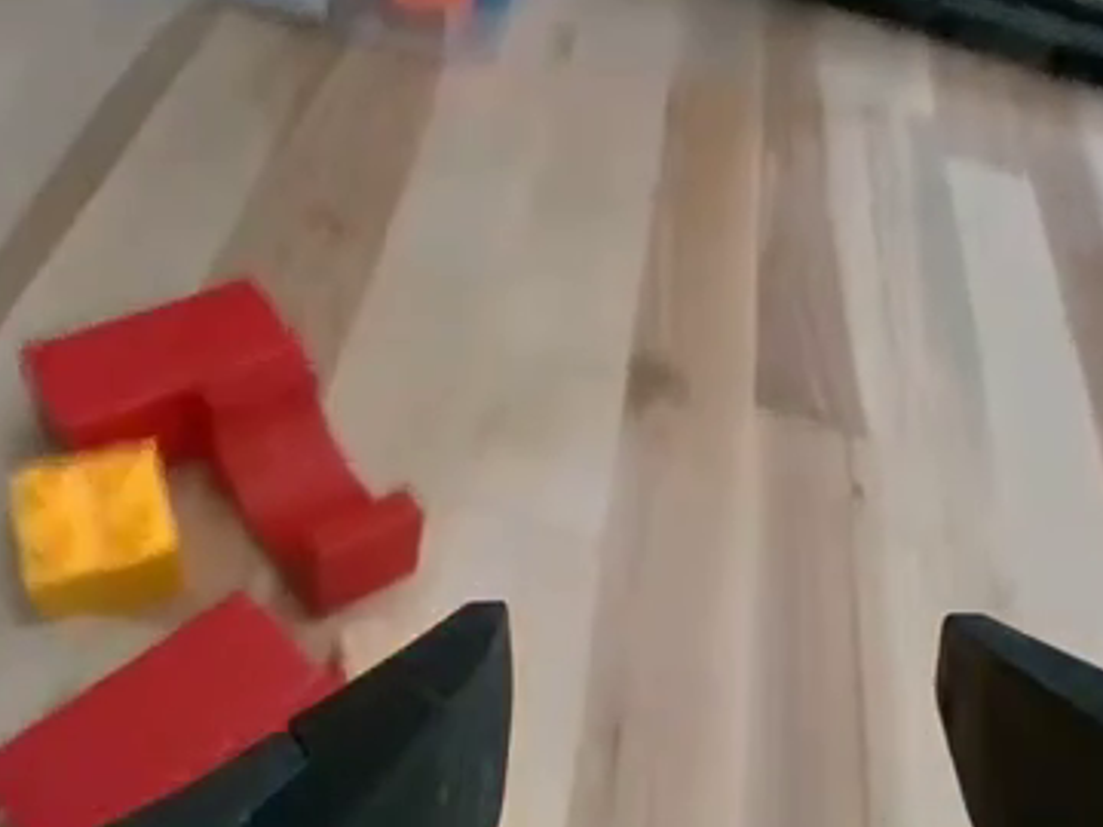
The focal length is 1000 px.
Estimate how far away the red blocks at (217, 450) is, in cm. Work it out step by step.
True size ~ 9.3 cm
Opposite edges: (121, 316), (333, 612)
Size in pixels = sqrt((333 - 121)**2 + (612 - 316)**2) = 364 px
Distance from the camera = focal length * true size / size in pixels = 1000 * 9.3 / 364 = 25.5 cm
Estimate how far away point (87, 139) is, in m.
0.327
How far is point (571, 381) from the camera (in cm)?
31.7
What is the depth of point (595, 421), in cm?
31.0
